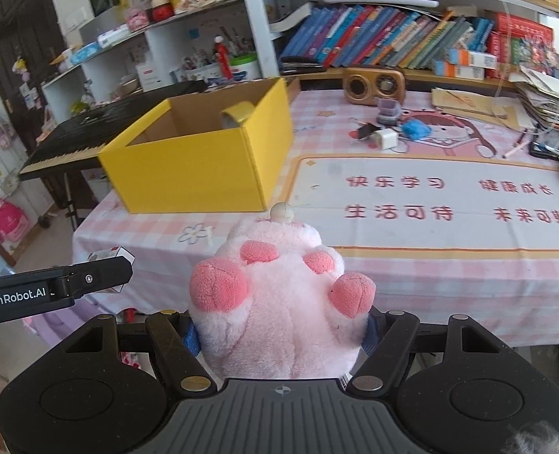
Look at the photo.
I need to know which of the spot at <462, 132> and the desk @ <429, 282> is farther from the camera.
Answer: It's the spot at <462, 132>.
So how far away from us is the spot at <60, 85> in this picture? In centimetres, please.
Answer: Somewhere near 104.9 cm.
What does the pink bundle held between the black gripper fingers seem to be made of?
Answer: Soft, fuzzy fabric
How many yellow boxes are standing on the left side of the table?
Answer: One
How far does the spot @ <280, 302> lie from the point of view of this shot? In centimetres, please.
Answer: It's roughly 10.4 cm from the lens.
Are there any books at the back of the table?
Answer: Yes, a row of them
